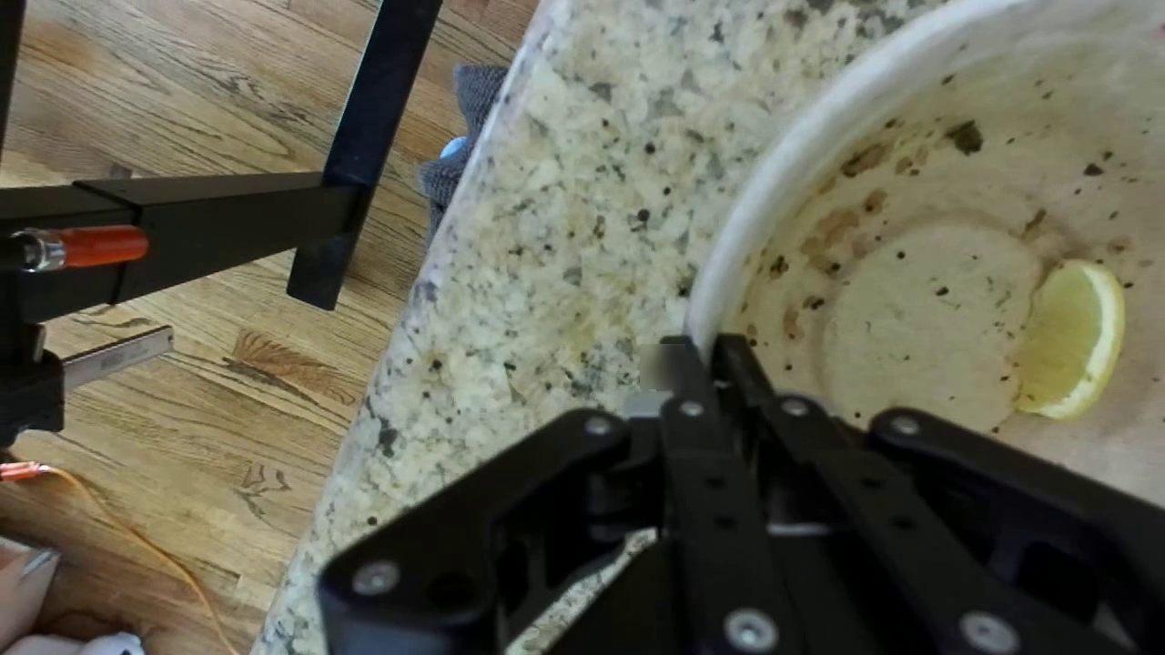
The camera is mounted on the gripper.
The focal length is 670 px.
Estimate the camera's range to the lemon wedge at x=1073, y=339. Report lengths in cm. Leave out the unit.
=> 20.6
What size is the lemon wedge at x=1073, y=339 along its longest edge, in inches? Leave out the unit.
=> 2.0
